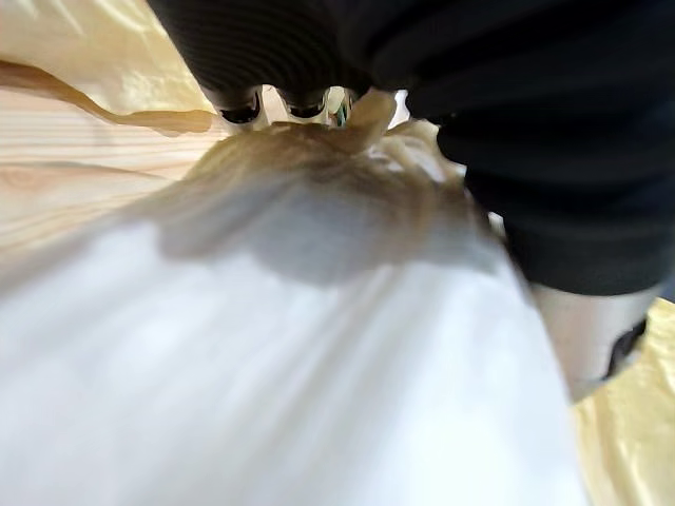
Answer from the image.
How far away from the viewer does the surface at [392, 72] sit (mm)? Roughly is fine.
About 72 millimeters.
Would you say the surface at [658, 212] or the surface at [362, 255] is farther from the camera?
That would be the surface at [362, 255].
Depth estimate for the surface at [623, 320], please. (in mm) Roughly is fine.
The surface at [623, 320] sits about 63 millimeters away.
